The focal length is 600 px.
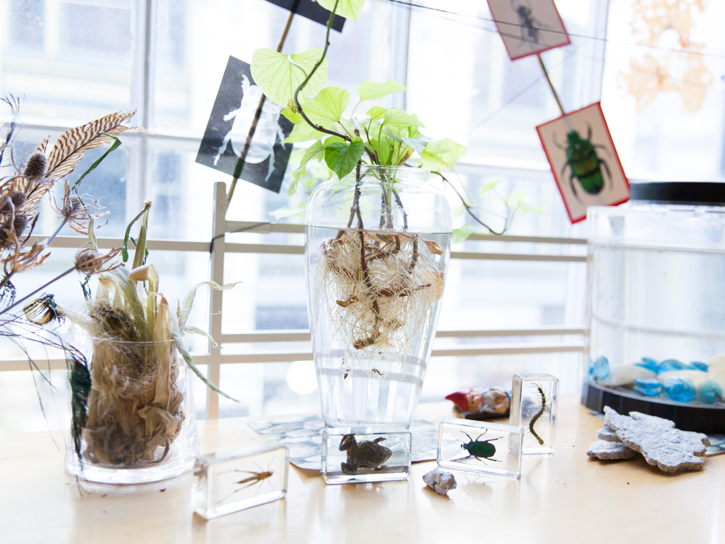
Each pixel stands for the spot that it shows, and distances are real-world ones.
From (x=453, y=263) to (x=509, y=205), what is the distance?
260 mm

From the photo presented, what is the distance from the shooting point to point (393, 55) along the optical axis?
104cm

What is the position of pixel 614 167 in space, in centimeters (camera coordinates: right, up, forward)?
(47, 19, 111)

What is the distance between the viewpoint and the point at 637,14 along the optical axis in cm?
120

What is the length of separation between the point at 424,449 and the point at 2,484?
438 millimetres

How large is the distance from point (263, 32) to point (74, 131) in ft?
1.57

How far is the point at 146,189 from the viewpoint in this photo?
0.96 m

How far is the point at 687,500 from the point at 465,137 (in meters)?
0.76

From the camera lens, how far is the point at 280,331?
92 cm

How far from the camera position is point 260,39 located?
3.18ft

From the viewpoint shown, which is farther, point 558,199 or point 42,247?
point 558,199

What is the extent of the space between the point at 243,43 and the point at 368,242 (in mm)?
503

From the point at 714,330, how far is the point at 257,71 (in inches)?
28.1

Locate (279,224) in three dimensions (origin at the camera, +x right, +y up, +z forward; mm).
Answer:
(-122, 71, 895)

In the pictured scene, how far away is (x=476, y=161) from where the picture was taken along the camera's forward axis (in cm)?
119

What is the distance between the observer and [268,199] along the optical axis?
1061 mm

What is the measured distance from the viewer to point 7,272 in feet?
1.98

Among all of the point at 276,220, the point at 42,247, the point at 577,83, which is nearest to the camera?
the point at 42,247

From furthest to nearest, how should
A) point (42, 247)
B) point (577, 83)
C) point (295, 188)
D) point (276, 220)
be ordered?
point (577, 83)
point (276, 220)
point (295, 188)
point (42, 247)

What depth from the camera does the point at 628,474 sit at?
67 cm

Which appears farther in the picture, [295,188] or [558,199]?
[558,199]

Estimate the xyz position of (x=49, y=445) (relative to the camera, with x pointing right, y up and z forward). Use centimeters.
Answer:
(-35, -19, 68)
